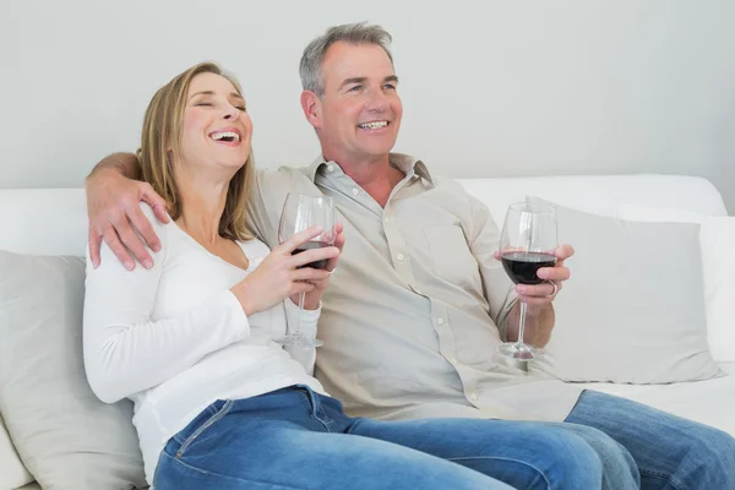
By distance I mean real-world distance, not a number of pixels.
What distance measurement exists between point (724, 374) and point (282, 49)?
163cm

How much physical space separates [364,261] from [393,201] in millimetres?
207

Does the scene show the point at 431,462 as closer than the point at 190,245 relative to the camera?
Yes

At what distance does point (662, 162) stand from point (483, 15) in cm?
94

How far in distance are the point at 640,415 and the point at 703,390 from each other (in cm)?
64

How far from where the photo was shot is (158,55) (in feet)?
8.68

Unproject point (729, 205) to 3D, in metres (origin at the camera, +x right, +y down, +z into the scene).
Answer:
(1.46, -0.16, 3.66)

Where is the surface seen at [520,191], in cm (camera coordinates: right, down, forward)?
(47, -17, 281)

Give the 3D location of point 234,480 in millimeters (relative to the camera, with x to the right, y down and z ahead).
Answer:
(-220, 390, 1498)

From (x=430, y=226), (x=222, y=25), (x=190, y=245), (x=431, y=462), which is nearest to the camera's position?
(x=431, y=462)

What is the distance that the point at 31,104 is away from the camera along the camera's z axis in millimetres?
2531

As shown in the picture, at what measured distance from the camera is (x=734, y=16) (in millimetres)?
3488

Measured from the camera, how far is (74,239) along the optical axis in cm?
214

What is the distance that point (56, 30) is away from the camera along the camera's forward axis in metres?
2.52

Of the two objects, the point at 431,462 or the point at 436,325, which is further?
the point at 436,325

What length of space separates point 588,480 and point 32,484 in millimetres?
1086

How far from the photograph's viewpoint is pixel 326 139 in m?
2.38

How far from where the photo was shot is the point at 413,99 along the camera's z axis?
10.0 ft

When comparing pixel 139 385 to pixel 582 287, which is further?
pixel 582 287

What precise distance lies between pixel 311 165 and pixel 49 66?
829 millimetres

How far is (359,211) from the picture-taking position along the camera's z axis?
2268mm

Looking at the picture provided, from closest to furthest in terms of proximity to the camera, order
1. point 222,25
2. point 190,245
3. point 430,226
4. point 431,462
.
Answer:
point 431,462, point 190,245, point 430,226, point 222,25

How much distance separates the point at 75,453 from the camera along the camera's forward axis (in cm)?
177
